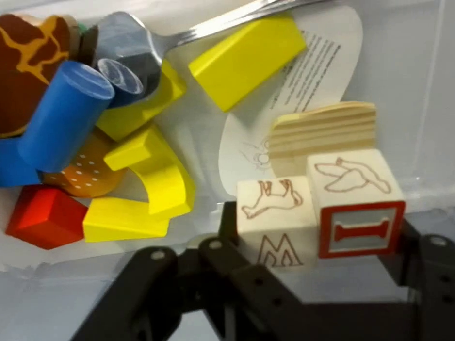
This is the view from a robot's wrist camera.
A gripper closing on the animal cube located at (359, 202) needs an opening of about 3.1 cm.
Taking depth into account, the striped wooden block located at (331, 129) and the animal cube located at (359, 202) are 10.8 cm apart.
Measured from the camera, the closer of the yellow arch block located at (144, 153) and the animal cube located at (359, 202) is the animal cube.
